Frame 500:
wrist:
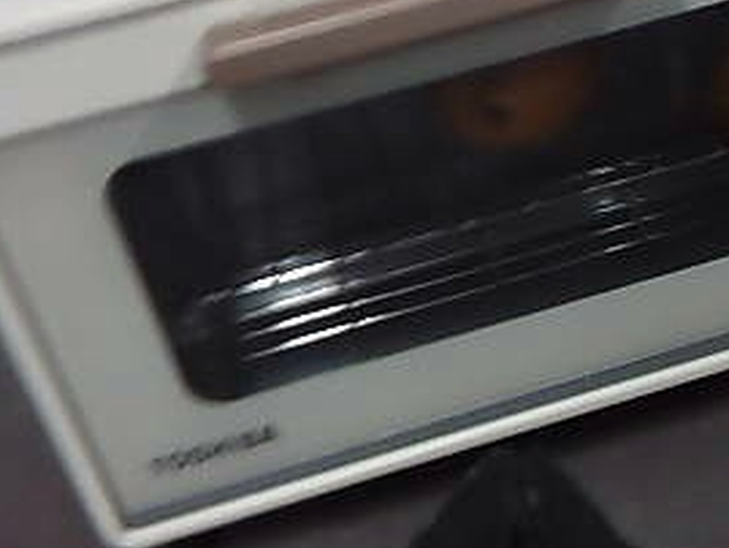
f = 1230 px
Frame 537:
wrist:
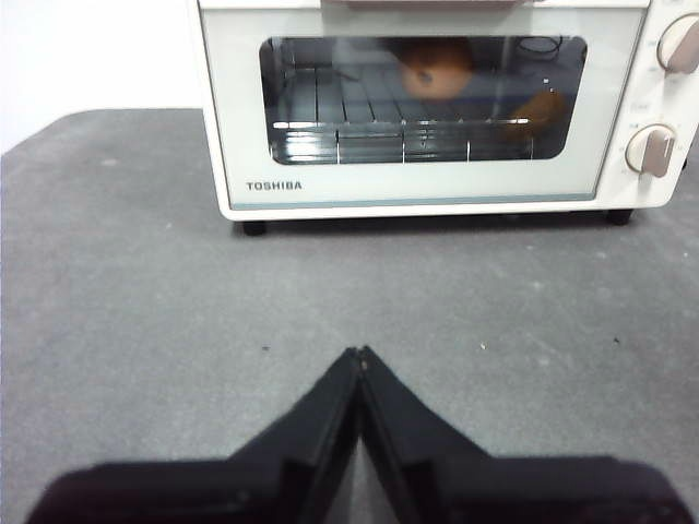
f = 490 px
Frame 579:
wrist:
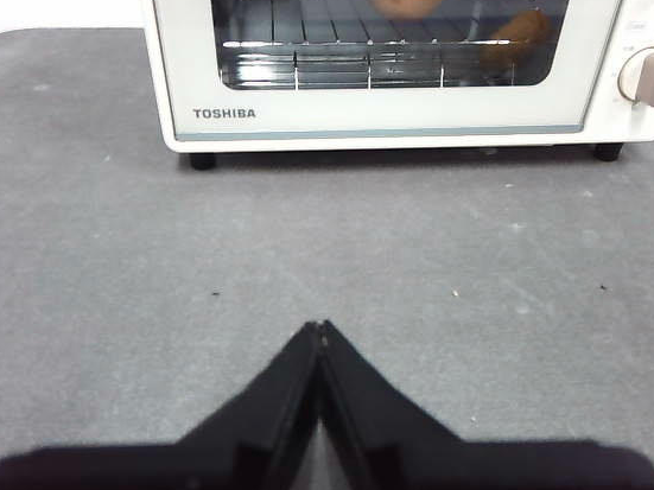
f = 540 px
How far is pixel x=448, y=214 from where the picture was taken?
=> ~369 mm.
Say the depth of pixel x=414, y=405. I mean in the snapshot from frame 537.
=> ~96 mm.
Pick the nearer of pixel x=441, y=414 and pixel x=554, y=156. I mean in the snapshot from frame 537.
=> Pixel x=441, y=414.
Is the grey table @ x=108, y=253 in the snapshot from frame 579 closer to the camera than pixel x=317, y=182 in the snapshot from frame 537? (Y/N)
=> Y.
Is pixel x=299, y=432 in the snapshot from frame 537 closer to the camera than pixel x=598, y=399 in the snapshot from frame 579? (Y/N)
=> Y.
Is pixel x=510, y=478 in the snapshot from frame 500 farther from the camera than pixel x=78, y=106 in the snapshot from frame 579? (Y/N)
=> N.
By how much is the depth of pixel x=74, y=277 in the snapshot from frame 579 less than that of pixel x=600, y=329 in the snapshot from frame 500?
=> 107 mm.
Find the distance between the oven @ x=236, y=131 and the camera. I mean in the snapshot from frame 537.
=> ~357 mm.
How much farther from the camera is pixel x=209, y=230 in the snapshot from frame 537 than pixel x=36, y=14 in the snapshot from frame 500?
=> 80 mm.
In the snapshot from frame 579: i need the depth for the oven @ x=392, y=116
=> ~382 mm.
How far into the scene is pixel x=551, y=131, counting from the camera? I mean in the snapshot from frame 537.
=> ~377 mm.
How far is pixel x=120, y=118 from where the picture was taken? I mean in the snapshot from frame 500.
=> ~361 mm.
